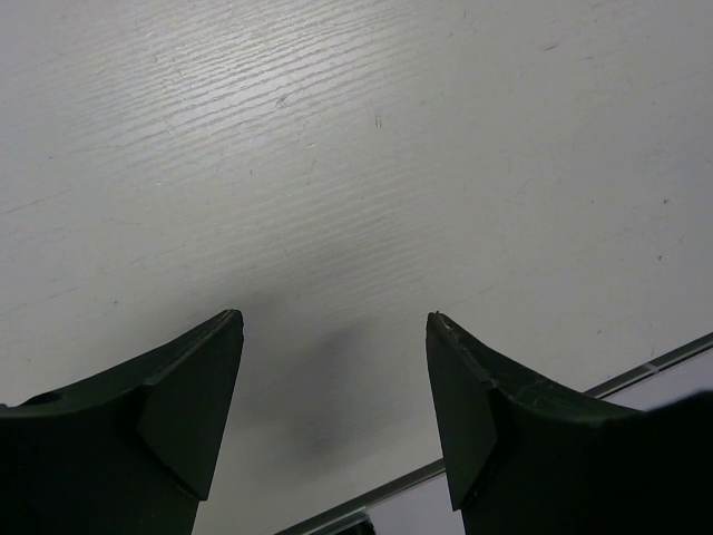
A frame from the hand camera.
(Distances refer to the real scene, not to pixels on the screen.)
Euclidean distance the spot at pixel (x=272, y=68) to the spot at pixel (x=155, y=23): 5.4 cm.
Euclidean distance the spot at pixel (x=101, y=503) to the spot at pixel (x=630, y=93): 30.0 cm.
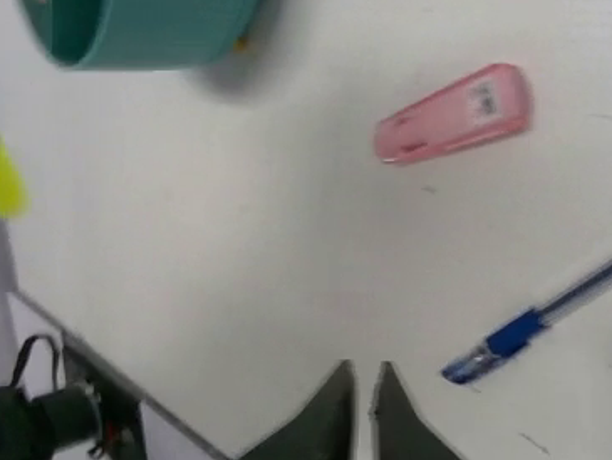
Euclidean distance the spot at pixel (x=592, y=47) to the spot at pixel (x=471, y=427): 18.0 cm.
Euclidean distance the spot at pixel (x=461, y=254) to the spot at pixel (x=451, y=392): 7.1 cm.
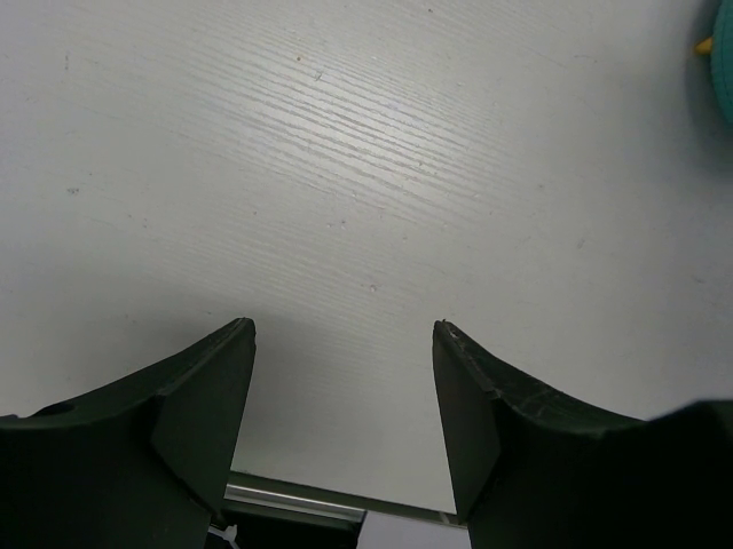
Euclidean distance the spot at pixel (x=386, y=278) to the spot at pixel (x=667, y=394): 23.4 cm.
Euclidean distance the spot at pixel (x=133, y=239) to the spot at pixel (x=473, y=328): 20.8 cm.
